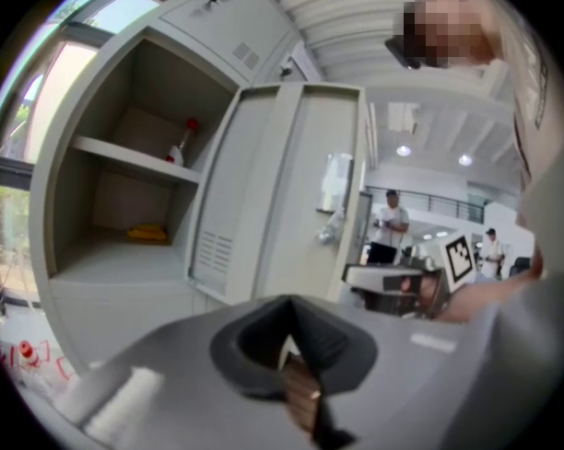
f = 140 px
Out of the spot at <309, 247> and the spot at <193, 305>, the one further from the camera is the spot at <193, 305>.
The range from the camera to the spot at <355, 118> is 173 mm.
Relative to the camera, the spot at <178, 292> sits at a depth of 215 mm.
